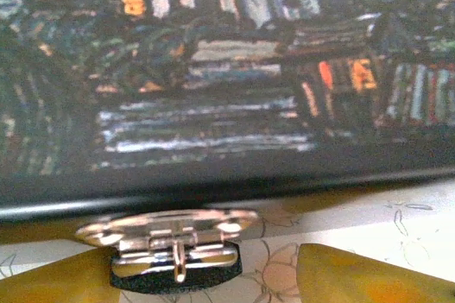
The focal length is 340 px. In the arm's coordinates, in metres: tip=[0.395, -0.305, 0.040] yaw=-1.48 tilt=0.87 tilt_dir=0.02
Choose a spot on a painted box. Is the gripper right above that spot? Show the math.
Painted box: pixel (200, 59)
Where the gripper would land: (209, 260)
Error right in the picture ≈ -0.006 m
Error up in the picture ≈ 0.033 m
Picture right, in the arm's axes = (cos(yaw), sin(yaw)) = (cos(-1.48), sin(-1.48)) = (0.091, -0.996)
Picture up, in the arm's axes = (-sin(yaw), cos(yaw)) = (0.996, 0.091)
Move = error right * picture right + error up * picture up = -0.006 * (0.091, -0.996) + 0.033 * (0.996, 0.091) = (0.032, 0.009) m
Target = tip + move = (0.395, -0.305) + (0.032, 0.009) = (0.427, -0.296) m
Distance to move = sqrt(0.032^2 + 0.009^2) = 0.033 m
Lined up (within 0.02 m)? 0.033 >= 0.02, so no
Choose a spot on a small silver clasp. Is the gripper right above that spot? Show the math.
Small silver clasp: pixel (170, 231)
Where the gripper would land: (209, 260)
Error right in the picture ≈ -0.011 m
Error up in the picture ≈ 0.004 m
Picture right, in the arm's axes = (cos(yaw), sin(yaw)) = (cos(-1.48), sin(-1.48)) = (0.091, -0.996)
Picture up, in the arm's axes = (-sin(yaw), cos(yaw)) = (0.996, 0.091)
Move = error right * picture right + error up * picture up = -0.011 * (0.091, -0.996) + 0.004 * (0.996, 0.091) = (0.003, 0.011) m
Target = tip + move = (0.395, -0.305) + (0.003, 0.011) = (0.398, -0.294) m
Distance to move = sqrt(0.003^2 + 0.011^2) = 0.011 m
Lined up (within 0.02 m)? 0.011 < 0.02, so yes
